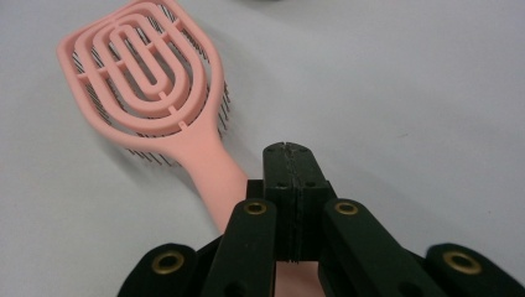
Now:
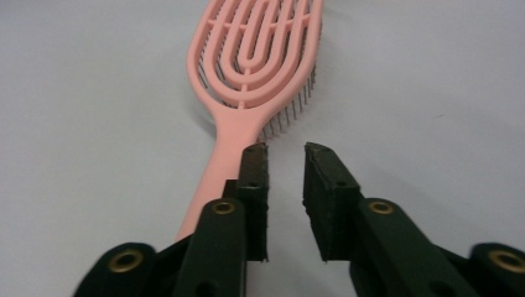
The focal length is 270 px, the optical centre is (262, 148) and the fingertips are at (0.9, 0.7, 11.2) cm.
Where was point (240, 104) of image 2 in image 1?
[181, 124]
